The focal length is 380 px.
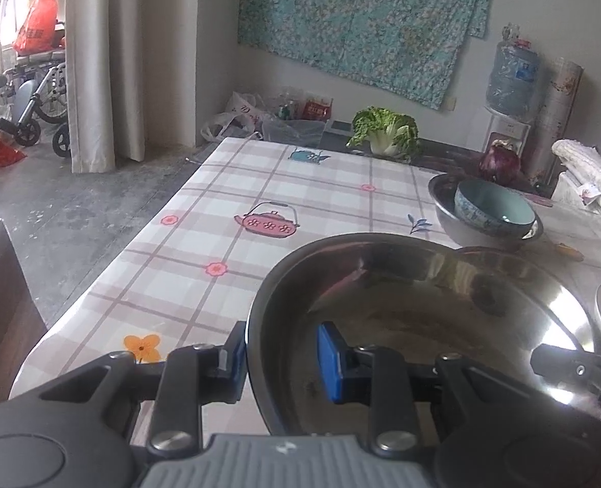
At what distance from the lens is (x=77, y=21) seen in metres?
1.126

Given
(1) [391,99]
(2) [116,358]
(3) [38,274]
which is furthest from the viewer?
(1) [391,99]

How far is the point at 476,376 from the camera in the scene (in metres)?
0.085

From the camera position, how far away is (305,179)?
562 millimetres

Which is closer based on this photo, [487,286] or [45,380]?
[487,286]

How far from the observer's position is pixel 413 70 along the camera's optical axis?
1974mm

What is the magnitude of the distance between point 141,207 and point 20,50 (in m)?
1.253

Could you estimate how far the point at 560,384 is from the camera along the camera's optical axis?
0.158 meters

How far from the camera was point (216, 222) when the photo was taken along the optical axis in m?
0.443

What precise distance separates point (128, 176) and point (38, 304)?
0.790 metres

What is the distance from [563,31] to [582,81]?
33.3 centimetres

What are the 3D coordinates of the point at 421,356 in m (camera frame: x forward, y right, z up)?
(0.186, 0.063, -0.059)

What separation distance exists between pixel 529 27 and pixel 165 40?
6.480 ft

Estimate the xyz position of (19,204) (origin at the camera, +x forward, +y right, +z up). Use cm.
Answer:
(126.1, -116.4, 16.4)

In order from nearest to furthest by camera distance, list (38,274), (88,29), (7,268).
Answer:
(7,268) < (38,274) < (88,29)

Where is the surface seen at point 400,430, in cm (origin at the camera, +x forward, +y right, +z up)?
(6.3, 1.9, -3.5)

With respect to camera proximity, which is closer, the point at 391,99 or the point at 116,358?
the point at 116,358

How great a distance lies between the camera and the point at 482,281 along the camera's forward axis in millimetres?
210

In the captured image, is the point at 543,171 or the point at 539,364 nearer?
the point at 539,364

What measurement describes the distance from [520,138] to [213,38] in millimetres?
1740

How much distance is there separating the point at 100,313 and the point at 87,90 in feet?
4.584

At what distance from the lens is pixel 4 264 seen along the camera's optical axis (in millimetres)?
523

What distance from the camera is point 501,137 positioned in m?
1.858
